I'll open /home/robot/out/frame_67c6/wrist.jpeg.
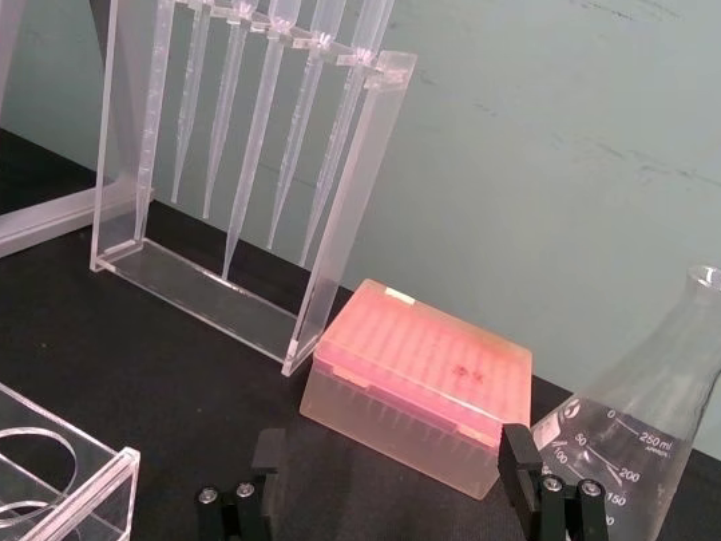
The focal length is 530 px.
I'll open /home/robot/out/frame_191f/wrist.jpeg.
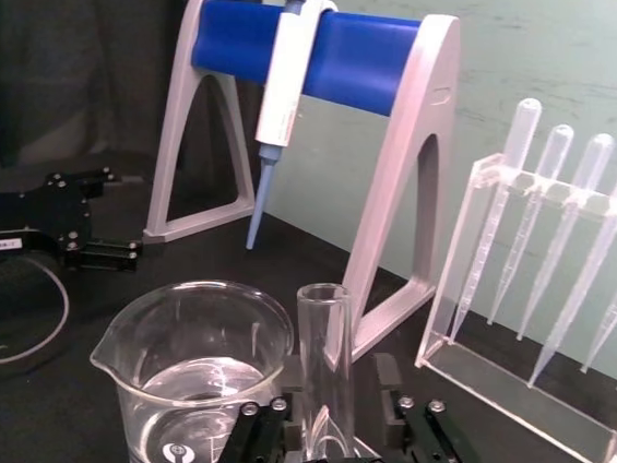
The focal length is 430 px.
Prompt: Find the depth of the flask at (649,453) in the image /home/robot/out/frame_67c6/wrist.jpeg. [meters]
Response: 0.253 m

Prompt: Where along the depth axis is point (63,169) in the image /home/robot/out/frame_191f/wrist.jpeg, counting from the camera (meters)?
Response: 0.700 m

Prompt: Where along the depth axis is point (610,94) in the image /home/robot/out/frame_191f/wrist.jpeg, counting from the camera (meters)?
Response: 0.560 m

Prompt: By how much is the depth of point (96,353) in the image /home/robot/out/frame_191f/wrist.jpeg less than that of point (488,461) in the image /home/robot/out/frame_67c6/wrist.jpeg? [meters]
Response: 0.061 m

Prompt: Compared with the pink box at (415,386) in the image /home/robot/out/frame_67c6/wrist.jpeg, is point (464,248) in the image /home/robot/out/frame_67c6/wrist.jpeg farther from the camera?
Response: yes

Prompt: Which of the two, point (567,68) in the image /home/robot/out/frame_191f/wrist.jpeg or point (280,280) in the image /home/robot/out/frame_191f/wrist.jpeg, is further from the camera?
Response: point (567,68) in the image /home/robot/out/frame_191f/wrist.jpeg

